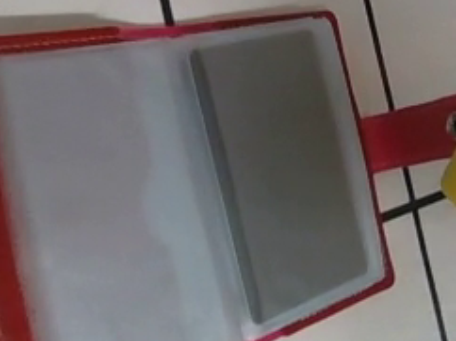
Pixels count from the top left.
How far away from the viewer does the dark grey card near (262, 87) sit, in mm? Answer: ~239 mm
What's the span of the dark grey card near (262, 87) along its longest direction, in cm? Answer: ~8.6 cm
